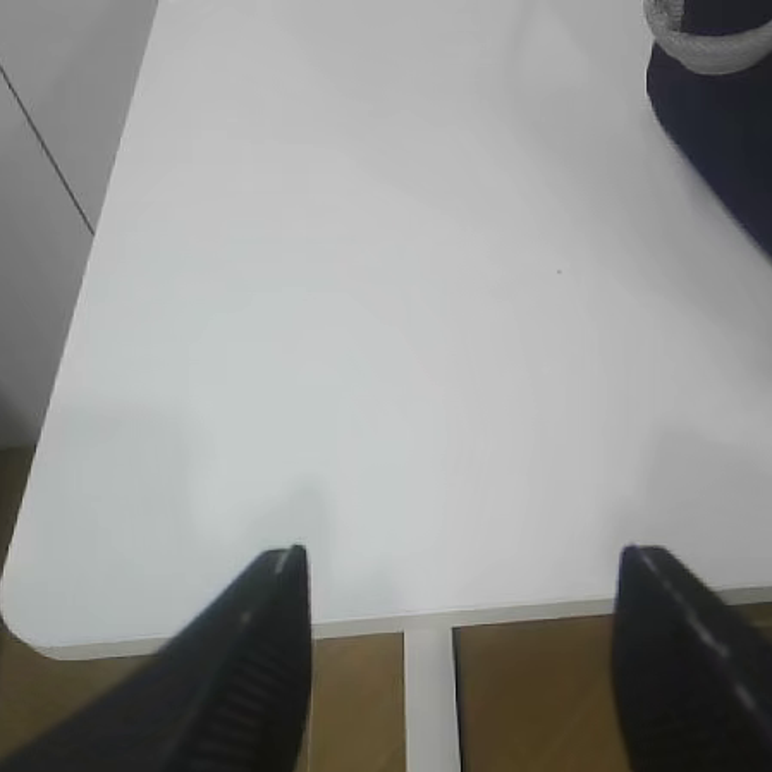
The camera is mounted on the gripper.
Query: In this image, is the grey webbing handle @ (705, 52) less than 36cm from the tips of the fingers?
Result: yes
